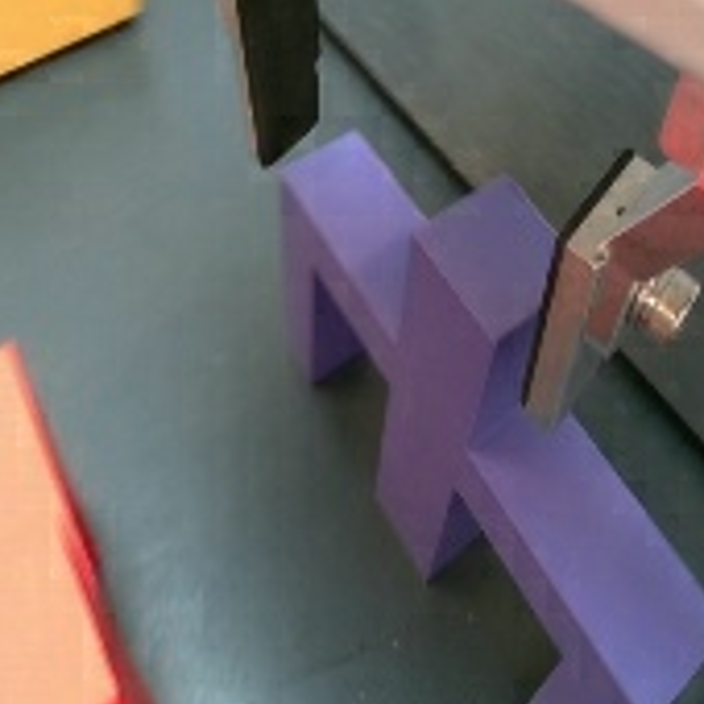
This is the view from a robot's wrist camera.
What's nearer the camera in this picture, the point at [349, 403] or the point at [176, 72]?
the point at [349, 403]
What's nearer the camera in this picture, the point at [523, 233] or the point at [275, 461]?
the point at [523, 233]
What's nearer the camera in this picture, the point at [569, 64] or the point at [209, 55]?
the point at [569, 64]
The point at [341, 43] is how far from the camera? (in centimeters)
35.4 centimetres
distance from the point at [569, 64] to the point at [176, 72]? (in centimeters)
19.4 centimetres
